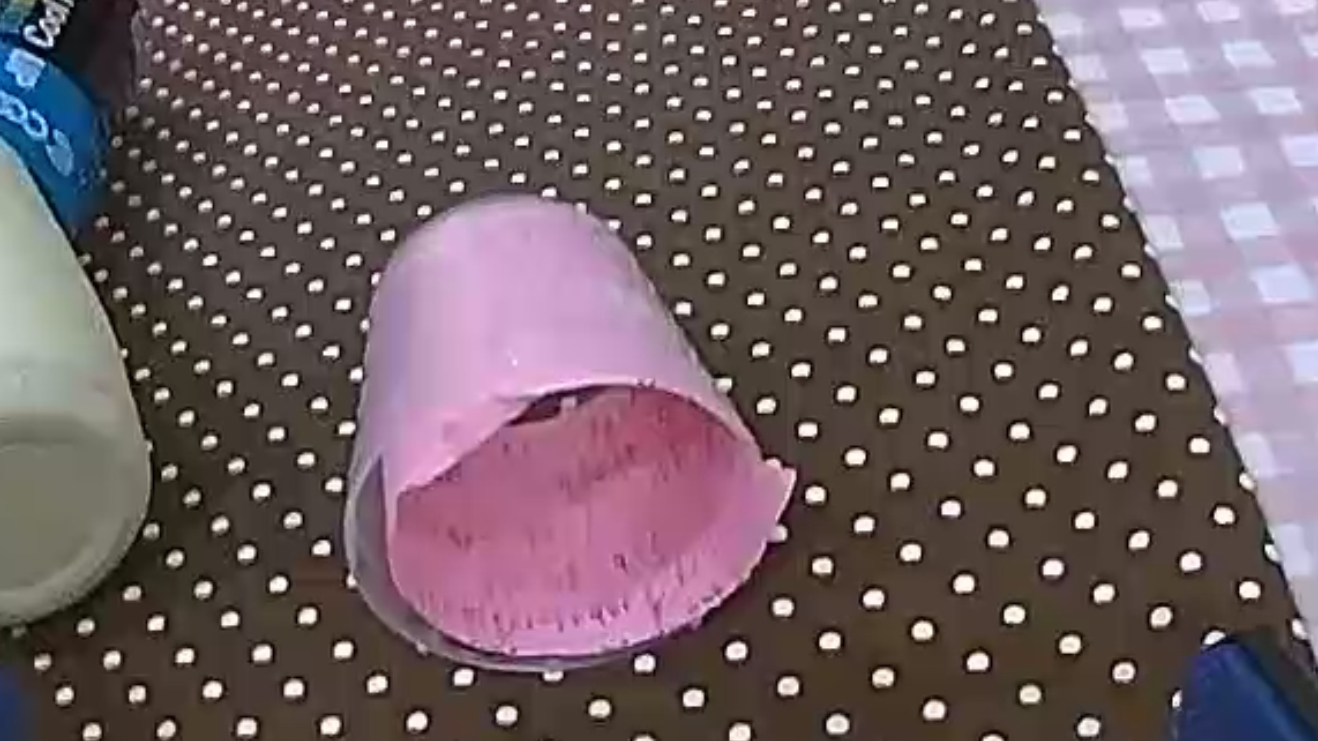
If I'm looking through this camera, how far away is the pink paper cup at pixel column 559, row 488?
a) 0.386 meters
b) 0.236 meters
b)
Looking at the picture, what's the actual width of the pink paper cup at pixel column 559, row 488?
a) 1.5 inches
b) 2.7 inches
b)
